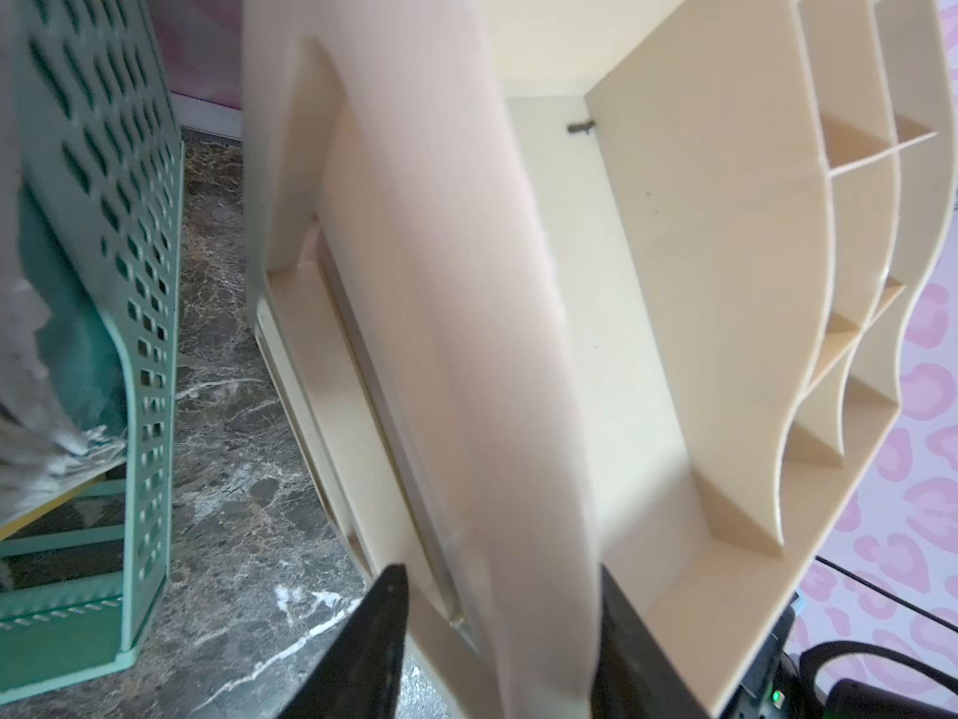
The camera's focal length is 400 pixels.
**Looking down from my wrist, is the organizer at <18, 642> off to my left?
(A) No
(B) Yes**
(B)

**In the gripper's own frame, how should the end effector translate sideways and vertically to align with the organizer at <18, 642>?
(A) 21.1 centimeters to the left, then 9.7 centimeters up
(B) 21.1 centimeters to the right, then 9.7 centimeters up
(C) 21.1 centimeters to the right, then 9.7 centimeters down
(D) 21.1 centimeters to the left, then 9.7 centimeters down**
(D)

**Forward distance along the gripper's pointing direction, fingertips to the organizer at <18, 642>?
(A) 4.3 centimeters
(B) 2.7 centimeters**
(A)

